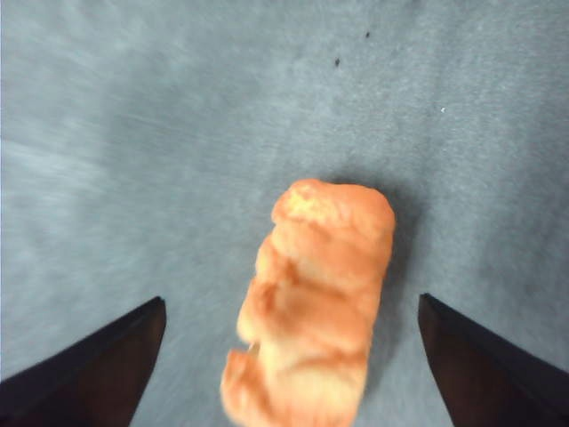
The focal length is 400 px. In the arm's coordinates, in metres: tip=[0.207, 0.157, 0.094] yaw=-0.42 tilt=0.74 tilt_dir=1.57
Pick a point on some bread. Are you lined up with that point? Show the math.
Bread: pixel (307, 316)
Going straight down, the gripper lands at: (327, 314)
Gap right in the image ≈ -0.008 m
Gap up in the image ≈ 0.000 m
Image right, in the arm's axes = (cos(yaw), sin(yaw)) = (cos(-0.42), sin(-0.42)) = (0.913, -0.408)
Image up, in the arm's axes = (-sin(yaw), cos(yaw)) = (0.408, 0.913)
Move = gap right · image right + gap up · image up = -0.008 · (0.913, -0.408) + 0.000 · (0.408, 0.913) = (-0.007, 0.003) m
Goal = tip + move = (0.207, 0.157) + (-0.007, 0.003) = (0.200, 0.160) m
Length of the move = √((-0.007)² + 0.003²) = 0.008 m
Lined up (within 0.02 m)? 0.008 < 0.02, so yes
